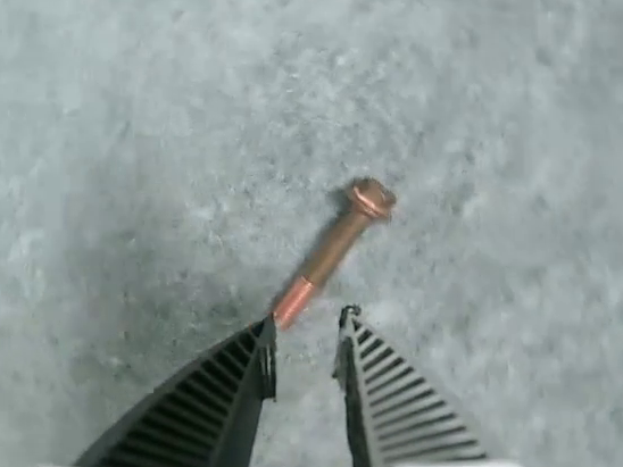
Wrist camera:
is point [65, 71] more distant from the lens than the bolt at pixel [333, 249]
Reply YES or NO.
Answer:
YES.
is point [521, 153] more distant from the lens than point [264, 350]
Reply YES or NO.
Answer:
YES.
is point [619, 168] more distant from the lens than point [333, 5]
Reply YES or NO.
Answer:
NO.
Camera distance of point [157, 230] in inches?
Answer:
Estimated at 9.2 inches.
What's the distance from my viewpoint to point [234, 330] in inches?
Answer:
Somewhere near 8.8 inches.
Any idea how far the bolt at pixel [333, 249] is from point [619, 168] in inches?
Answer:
Roughly 3.9 inches.
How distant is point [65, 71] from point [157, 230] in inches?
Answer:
Just about 3.7 inches.
